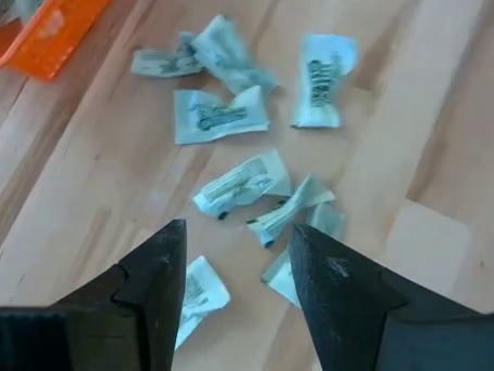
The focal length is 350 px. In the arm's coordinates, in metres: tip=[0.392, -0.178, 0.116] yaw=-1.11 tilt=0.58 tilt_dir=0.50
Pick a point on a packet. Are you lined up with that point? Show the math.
Packet: at (257, 177)
Going straight down, the gripper lands at: (233, 251)
Offset right in the image: about 0.016 m
Offset up in the image: about 0.045 m
Image right, in the arm's axes = (cos(yaw), sin(yaw)) = (cos(-1.11), sin(-1.11)) = (0.445, -0.896)
Image up, in the arm's axes = (-sin(yaw), cos(yaw)) = (0.896, 0.445)
Move = offset right * image right + offset up * image up = 0.016 * (0.445, -0.896) + 0.045 * (0.896, 0.445) = (0.047, 0.006) m
Goal = tip + move = (0.392, -0.178) + (0.047, 0.006) = (0.439, -0.172) m
Length of the move = sqrt(0.047^2 + 0.006^2) = 0.047 m
Lined up (within 0.02 m)? 0.047 >= 0.02, so no
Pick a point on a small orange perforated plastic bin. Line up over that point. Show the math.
Small orange perforated plastic bin: at (31, 48)
Going straight down, the gripper lands at: (233, 251)
Offset right in the image: about -0.118 m
Offset up in the image: about 0.115 m
Image right, in the arm's axes = (cos(yaw), sin(yaw)) = (cos(-1.11), sin(-1.11)) = (0.445, -0.896)
Image up, in the arm's axes = (-sin(yaw), cos(yaw)) = (0.896, 0.445)
Move = offset right * image right + offset up * image up = -0.118 * (0.445, -0.896) + 0.115 * (0.896, 0.445) = (0.051, 0.157) m
Goal = tip + move = (0.392, -0.178) + (0.051, 0.157) = (0.443, -0.021) m
Length of the move = sqrt(0.051^2 + 0.157^2) = 0.165 m
Already lined up (within 0.02 m)? 0.165 >= 0.02, so no
